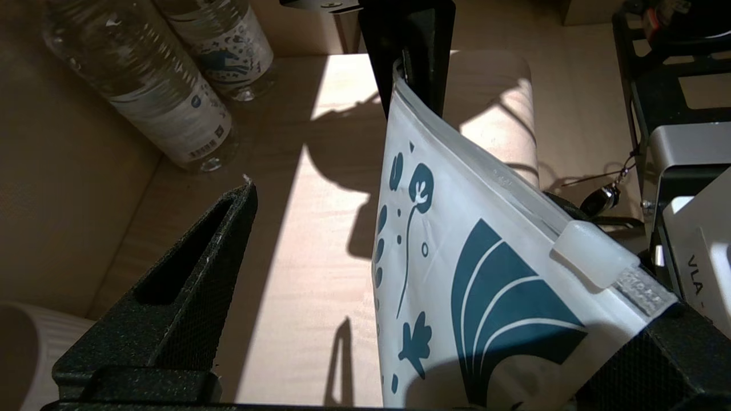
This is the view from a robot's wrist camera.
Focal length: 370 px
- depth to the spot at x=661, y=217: 0.379m
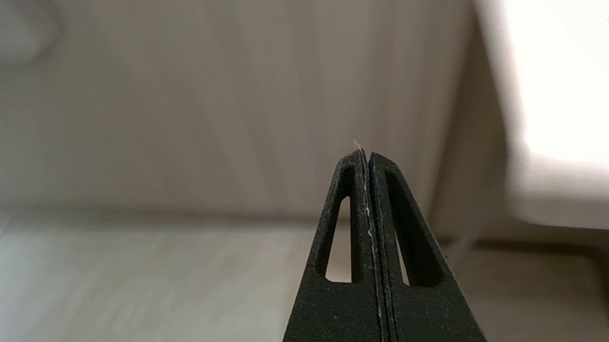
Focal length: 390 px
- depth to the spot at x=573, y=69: 0.328m
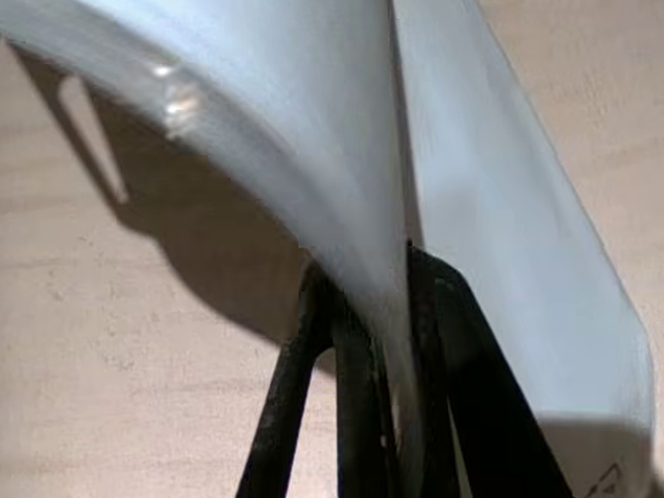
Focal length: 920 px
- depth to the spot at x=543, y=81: 0.230m
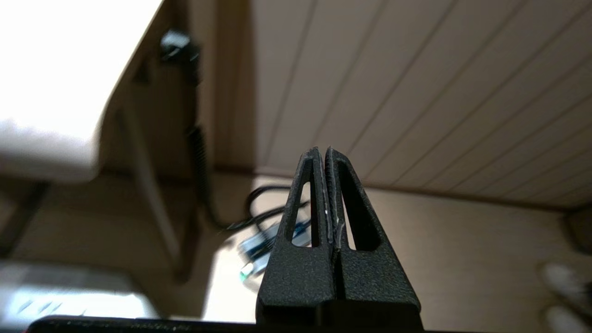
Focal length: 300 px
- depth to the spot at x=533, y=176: 1.111m
